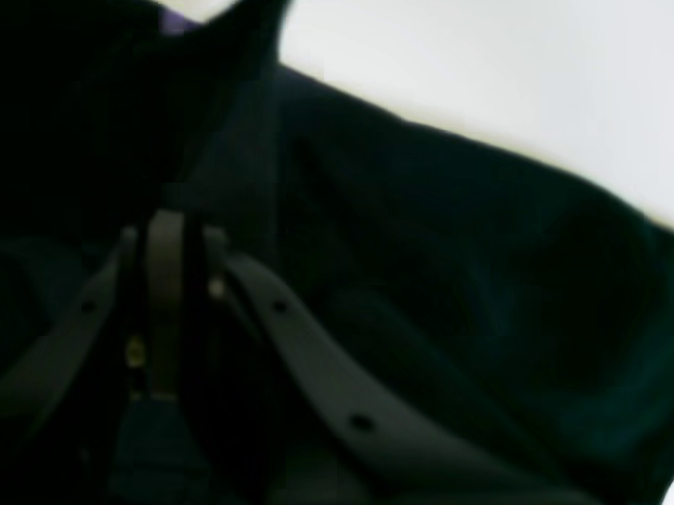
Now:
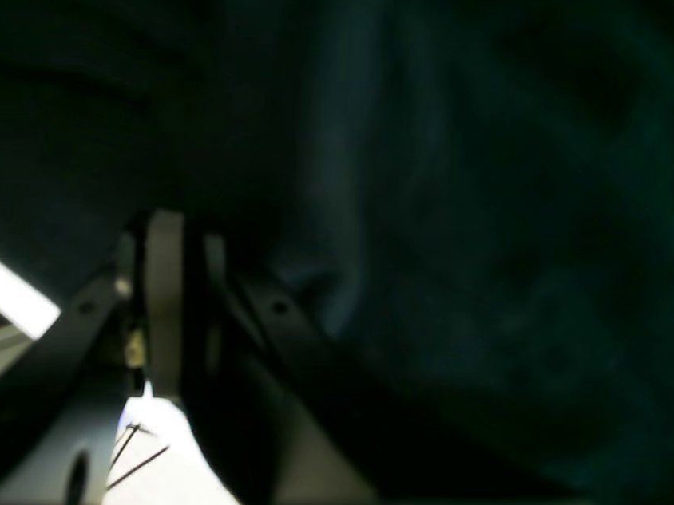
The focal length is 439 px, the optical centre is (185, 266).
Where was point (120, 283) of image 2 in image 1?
on the gripper
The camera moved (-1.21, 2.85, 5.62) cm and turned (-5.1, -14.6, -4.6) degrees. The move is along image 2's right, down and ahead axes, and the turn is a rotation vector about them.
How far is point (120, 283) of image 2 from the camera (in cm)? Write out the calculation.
In image 1: it moves with the camera, so can't triangulate
Depth ~ 9.1 cm
